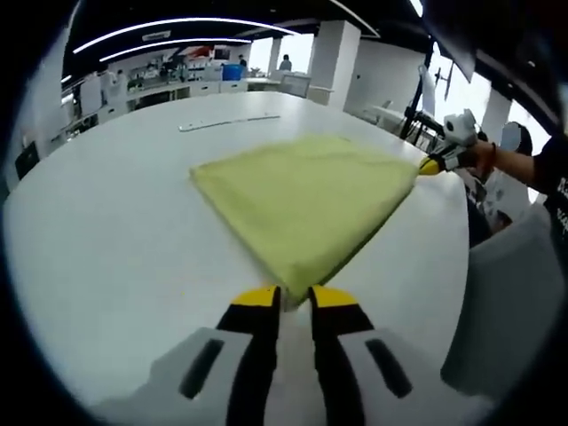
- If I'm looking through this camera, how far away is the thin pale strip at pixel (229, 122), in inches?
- 17.0in
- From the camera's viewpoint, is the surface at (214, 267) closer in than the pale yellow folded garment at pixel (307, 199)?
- Yes
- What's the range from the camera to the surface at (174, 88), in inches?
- 62.6in
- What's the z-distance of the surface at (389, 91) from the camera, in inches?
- 135.9in
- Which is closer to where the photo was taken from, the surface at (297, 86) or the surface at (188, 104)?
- The surface at (188, 104)
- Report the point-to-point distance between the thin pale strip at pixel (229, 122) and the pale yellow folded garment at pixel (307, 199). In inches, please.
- 13.8in
